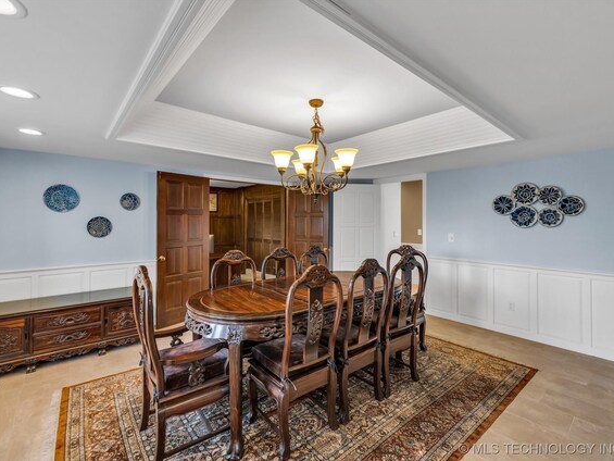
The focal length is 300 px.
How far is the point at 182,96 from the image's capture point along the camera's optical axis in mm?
2630

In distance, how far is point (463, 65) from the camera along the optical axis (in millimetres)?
1528

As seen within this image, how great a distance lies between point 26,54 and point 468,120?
3251 millimetres

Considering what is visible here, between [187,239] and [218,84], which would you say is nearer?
[218,84]

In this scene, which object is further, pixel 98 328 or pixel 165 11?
pixel 98 328

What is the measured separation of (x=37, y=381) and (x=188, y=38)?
10.6 ft

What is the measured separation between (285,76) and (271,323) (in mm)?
1778

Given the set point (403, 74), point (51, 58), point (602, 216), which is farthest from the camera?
point (602, 216)

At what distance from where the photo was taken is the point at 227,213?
715 centimetres

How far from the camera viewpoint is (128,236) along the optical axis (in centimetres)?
389

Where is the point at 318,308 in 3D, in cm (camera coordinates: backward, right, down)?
(-186, 8, 49)

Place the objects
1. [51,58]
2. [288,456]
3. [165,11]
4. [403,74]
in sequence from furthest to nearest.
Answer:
[403,74] → [288,456] → [51,58] → [165,11]

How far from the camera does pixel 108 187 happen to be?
372cm

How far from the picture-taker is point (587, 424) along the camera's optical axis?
210cm

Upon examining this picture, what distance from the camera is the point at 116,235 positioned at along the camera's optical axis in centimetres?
380

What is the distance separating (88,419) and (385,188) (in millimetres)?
5651

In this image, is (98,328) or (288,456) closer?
(288,456)

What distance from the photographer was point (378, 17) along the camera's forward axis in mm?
1168

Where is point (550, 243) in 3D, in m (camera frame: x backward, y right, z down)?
(-3.55, 2.95, 0.15)

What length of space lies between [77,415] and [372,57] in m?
3.29

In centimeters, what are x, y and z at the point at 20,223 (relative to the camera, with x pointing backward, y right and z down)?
(-324, -312, -8)

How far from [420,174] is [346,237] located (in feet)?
5.18

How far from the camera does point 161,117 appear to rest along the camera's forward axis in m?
2.86
